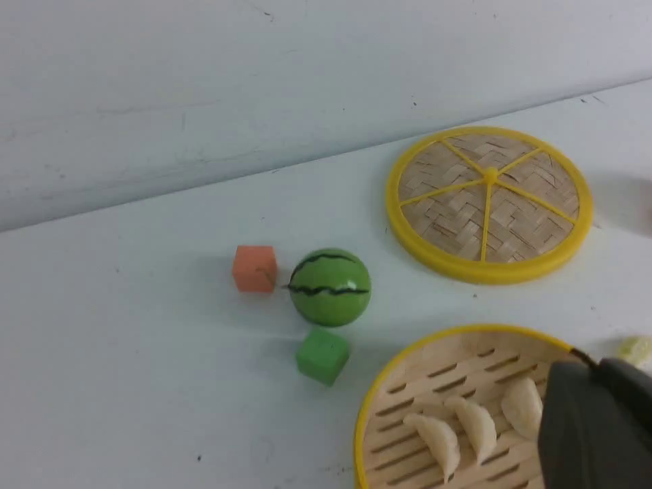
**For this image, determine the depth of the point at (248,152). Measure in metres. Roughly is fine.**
0.73

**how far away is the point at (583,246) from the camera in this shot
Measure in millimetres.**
632

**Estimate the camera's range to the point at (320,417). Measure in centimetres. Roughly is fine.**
54

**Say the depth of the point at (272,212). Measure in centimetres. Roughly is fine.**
69

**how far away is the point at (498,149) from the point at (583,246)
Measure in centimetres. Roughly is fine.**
14

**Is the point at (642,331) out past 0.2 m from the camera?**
yes

